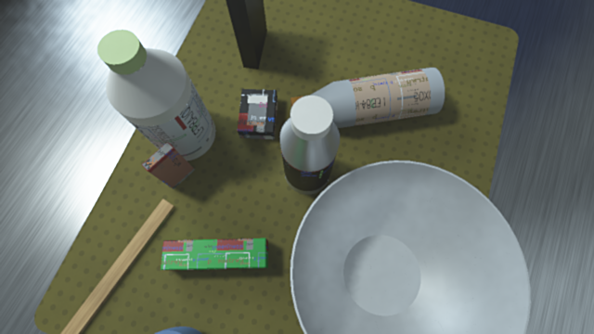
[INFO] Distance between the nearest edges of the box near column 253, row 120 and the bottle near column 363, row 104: 1.7 centimeters
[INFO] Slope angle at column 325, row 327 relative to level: 58 degrees
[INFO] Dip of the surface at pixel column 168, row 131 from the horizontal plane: 90 degrees
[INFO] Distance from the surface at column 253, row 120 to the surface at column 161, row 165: 10.8 centimeters
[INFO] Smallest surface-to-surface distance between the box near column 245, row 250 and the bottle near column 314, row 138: 6.0 centimeters
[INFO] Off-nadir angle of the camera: 18 degrees
